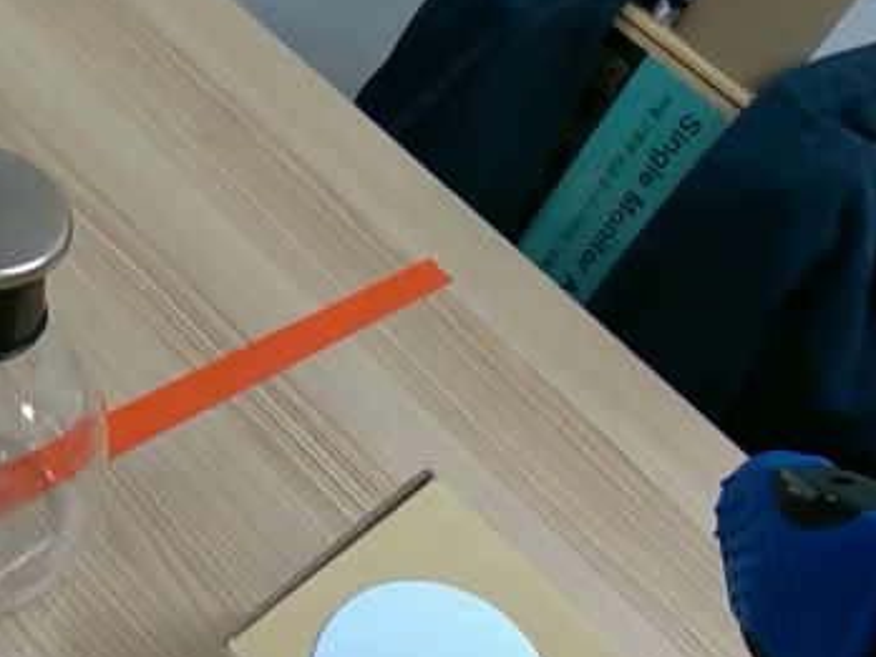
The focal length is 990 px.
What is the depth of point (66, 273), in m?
0.450
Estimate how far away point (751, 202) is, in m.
0.552
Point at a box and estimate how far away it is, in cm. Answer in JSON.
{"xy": [663, 91], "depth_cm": 57.9}
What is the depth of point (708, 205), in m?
0.560
